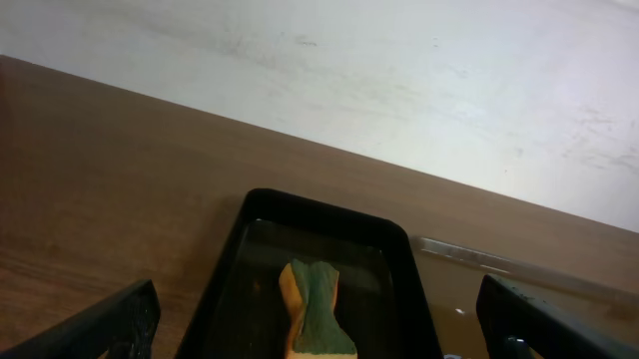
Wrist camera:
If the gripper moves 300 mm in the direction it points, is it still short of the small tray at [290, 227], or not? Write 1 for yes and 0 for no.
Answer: 0
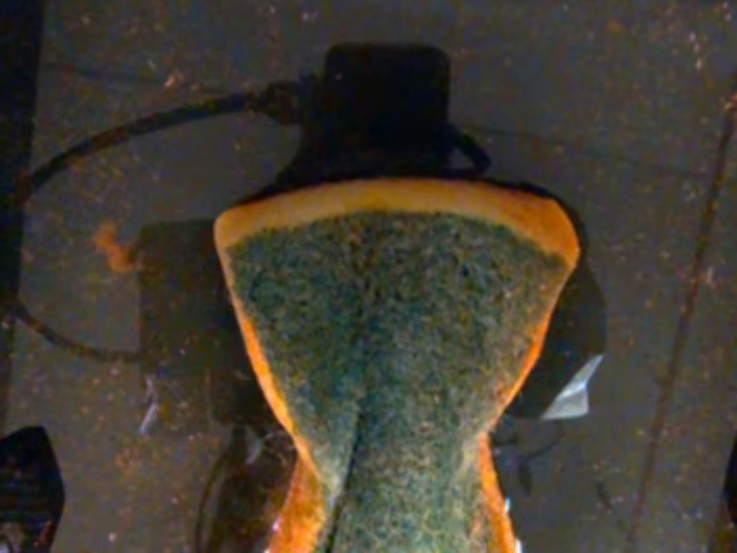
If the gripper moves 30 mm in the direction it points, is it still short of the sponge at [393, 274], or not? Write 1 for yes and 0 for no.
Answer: 0
